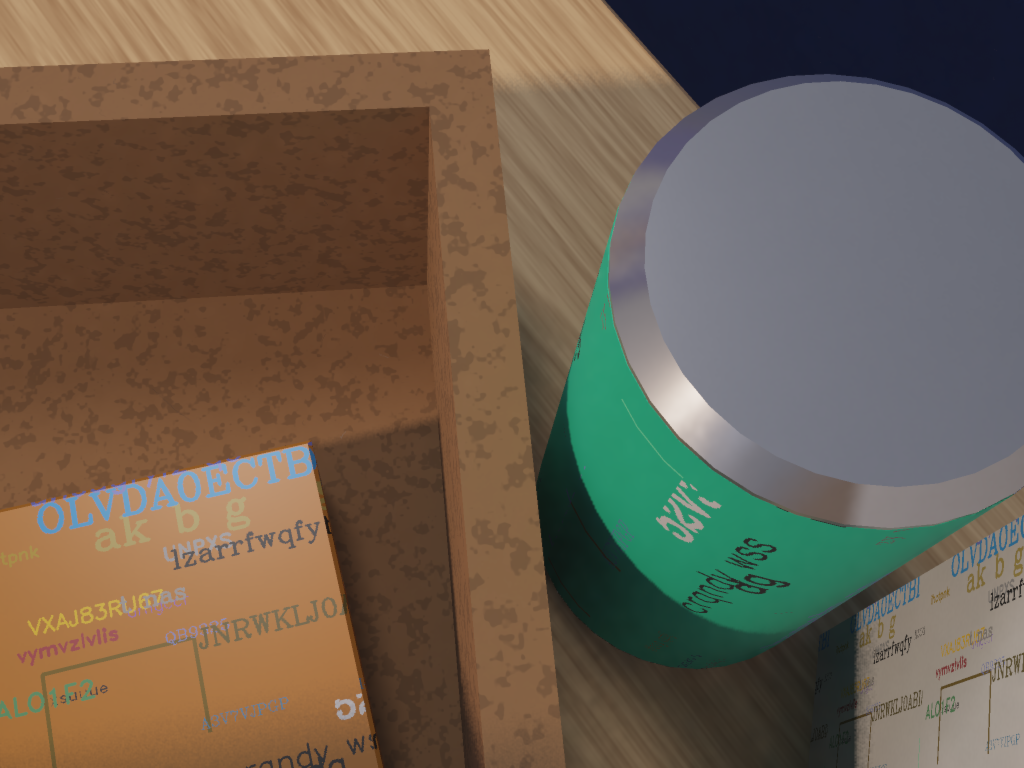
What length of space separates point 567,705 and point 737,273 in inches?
5.06

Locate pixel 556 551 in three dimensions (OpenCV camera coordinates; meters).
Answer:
(0.009, 0.033, 0.245)

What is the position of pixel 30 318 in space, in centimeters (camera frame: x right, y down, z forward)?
(-10.7, -1.5, 27.7)

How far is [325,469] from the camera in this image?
26.9 cm

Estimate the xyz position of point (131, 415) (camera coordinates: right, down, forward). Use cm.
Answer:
(-8.3, 0.7, 27.0)

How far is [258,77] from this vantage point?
219 mm

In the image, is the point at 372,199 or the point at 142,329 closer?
the point at 372,199

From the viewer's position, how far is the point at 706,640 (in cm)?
22.7

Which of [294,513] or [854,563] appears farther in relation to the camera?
[294,513]

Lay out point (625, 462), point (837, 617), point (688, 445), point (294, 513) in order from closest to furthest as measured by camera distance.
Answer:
1. point (688, 445)
2. point (625, 462)
3. point (294, 513)
4. point (837, 617)

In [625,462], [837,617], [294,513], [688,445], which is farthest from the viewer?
[837,617]

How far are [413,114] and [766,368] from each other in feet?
0.313

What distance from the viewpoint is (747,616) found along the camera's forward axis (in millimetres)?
205

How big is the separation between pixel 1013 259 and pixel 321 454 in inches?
6.10

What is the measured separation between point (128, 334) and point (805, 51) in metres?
0.608

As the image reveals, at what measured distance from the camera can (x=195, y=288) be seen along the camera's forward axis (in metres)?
0.277

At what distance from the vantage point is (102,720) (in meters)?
0.218

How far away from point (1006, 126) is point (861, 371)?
0.582 meters

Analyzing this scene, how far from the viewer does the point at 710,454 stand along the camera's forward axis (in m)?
0.153

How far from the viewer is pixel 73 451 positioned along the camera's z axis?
0.874ft

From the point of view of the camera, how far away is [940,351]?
0.514ft

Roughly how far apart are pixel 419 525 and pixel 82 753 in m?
0.082

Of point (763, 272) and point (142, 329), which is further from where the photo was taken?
point (142, 329)
